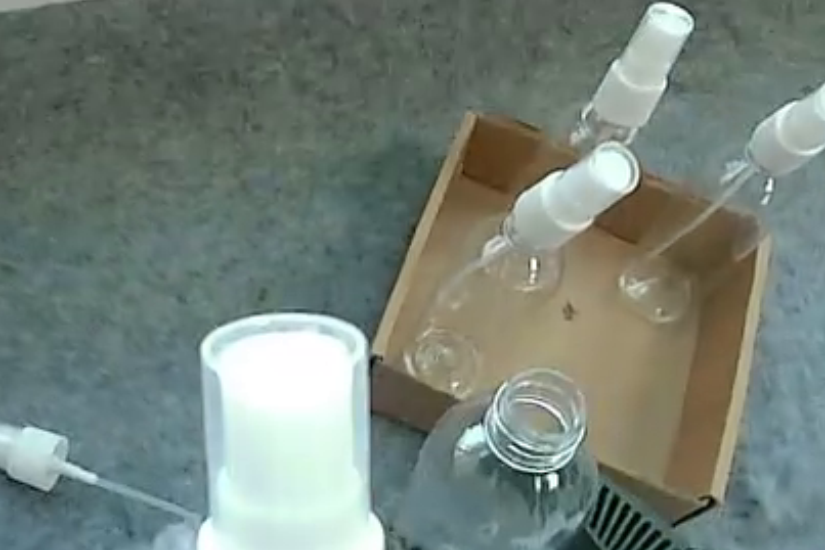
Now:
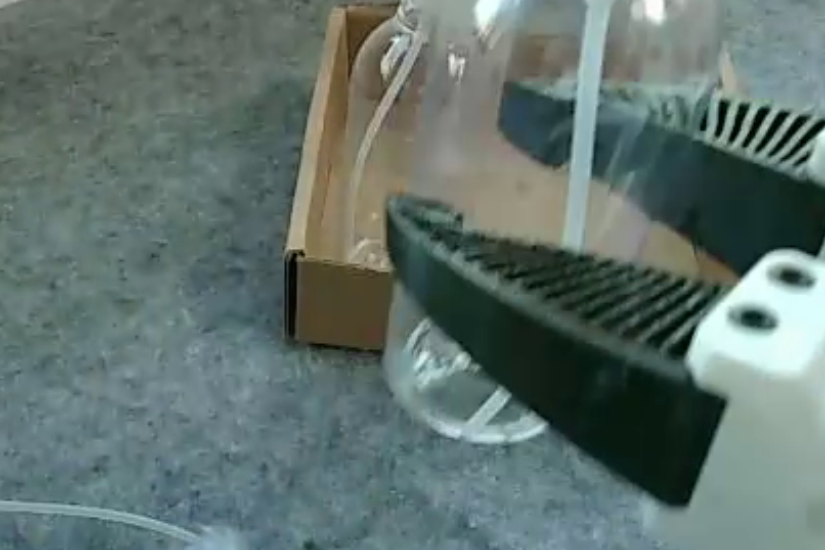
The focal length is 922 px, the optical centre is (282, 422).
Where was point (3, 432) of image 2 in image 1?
[123, 419]
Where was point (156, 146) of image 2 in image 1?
[288, 180]
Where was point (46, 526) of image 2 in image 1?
[142, 509]
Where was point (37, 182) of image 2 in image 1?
[185, 192]
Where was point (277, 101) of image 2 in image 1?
[397, 160]
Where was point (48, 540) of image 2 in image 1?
[142, 521]
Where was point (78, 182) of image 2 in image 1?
[218, 201]
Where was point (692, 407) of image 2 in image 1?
moved
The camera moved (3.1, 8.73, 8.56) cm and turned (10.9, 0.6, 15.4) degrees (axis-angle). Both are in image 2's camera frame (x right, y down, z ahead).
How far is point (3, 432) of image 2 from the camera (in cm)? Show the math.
Match in image 1: (123, 419)
Lens distortion: small
Corrected for the turn = (123, 419) rotated by (-10.9, -0.6, -15.4) degrees = (138, 640)
Shift in y = 640 − 432 = 208 px
Pixels from centre = 640 − 422 = 218 px
Depth = (focal length × move down − pixels from centre × move ahead) / shift = (922 × 8.73 − 218 × 8.56) / 208 = (8049.06 − 1866.08) / 208 = 6182.98 / 208 = 29.7 cm
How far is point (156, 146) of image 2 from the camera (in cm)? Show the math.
Match in image 1: (288, 180)
Lens distortion: small
Corrected for the turn = (288, 180) rotated by (-10.9, -0.6, -15.4) degrees = (239, 367)
Shift in y = 367 − 146 = 221 px
Pixels from centre = 367 − 422 = -55 px
Depth = (focal length × move down − pixels from centre × move ahead) / shift = (922 × 8.73 − (-55) × 8.56) / 221 = (8049.06 − (-470.8)) / 221 = 8519.86 / 221 = 38.6 cm
